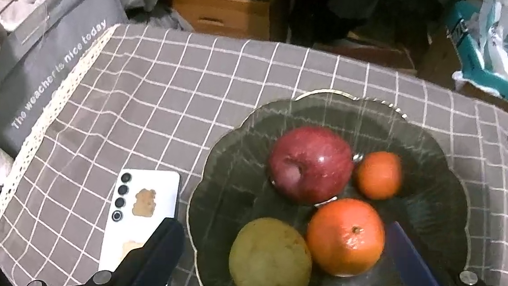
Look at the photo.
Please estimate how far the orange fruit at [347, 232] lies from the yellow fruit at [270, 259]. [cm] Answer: about 6.0cm
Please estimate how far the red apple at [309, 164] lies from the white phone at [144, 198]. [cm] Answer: about 16.7cm
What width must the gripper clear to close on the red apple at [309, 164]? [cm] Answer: about 6.9cm
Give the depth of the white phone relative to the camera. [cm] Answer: about 24.4cm
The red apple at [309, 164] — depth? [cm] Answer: about 21.6cm
